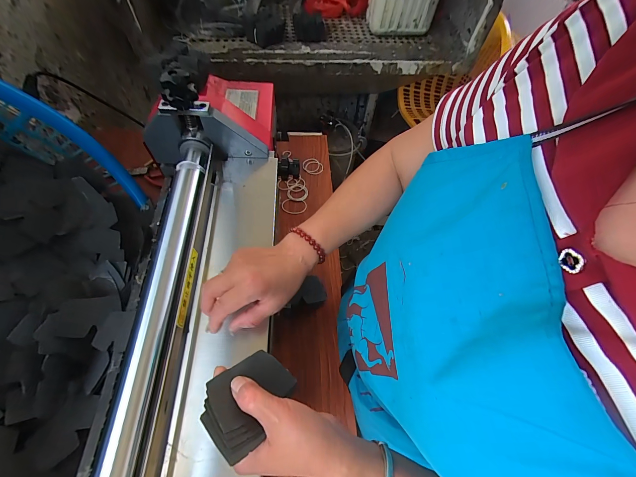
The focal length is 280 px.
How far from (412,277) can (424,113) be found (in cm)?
145.8

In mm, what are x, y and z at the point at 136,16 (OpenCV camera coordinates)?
(-451, -553, 719)

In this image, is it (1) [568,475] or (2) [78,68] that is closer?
(1) [568,475]

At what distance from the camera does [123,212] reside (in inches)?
21.14

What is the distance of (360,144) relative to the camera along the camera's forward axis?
1.338 m

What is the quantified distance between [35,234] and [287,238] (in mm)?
383

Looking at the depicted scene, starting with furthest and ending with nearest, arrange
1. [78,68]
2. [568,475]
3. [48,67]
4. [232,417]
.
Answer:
[78,68]
[48,67]
[232,417]
[568,475]

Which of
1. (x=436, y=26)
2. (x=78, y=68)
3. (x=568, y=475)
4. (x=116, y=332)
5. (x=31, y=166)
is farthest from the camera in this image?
(x=436, y=26)

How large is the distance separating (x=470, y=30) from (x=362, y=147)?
0.606 metres

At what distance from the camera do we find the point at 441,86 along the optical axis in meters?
1.401

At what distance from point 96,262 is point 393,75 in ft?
3.089

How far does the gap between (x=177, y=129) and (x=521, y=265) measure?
1.590 ft

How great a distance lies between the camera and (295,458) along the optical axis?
0.226m

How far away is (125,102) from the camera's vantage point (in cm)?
97.2

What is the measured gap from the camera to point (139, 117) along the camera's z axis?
1.030 m

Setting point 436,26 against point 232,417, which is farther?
point 436,26

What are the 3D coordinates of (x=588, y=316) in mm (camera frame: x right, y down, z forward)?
(133, 38, 137)

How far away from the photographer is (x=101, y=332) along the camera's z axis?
1.342 feet

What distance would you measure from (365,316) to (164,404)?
246mm

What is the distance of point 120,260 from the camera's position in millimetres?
481

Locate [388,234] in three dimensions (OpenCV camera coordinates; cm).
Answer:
(6.9, -0.3, 27.3)

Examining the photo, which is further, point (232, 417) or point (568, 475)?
point (232, 417)

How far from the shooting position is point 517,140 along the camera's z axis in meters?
0.184
